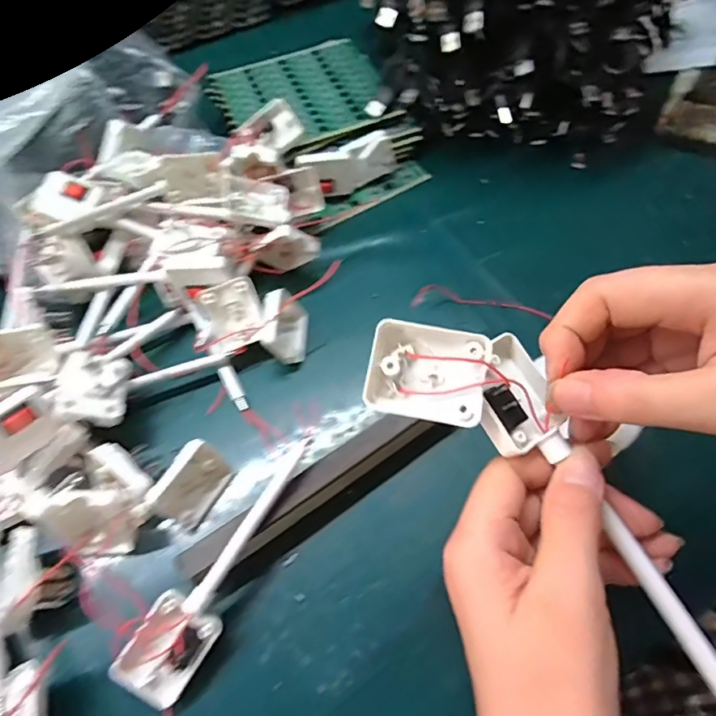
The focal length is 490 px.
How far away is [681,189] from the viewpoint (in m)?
0.463

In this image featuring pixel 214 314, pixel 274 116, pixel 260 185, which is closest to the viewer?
pixel 214 314

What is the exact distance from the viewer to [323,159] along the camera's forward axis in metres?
0.442

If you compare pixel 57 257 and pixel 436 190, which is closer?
pixel 57 257

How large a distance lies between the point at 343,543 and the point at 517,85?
0.418 metres

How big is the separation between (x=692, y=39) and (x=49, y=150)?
2.277 ft

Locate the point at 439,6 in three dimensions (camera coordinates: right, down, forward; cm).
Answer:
(6.3, -27.2, 38.1)

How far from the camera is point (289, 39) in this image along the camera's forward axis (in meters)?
0.642

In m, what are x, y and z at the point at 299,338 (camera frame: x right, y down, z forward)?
(-0.045, -0.015, 0.380)

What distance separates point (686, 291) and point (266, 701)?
0.925 feet

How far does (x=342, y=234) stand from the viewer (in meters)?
0.447

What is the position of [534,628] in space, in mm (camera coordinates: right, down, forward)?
(59, 90, 164)

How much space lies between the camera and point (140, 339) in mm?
349

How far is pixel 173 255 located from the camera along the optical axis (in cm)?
36.8

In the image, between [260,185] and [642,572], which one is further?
[260,185]

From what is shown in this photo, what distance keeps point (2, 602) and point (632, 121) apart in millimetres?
636

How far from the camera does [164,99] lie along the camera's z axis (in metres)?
0.482

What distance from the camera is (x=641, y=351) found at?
0.721 ft

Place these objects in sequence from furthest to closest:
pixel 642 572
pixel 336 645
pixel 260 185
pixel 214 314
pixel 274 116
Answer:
pixel 274 116 > pixel 260 185 > pixel 214 314 > pixel 336 645 > pixel 642 572

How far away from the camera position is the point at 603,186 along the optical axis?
469 millimetres

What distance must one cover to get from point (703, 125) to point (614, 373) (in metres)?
0.452

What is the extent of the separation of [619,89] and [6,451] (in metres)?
0.558

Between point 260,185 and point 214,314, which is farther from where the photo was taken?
point 260,185
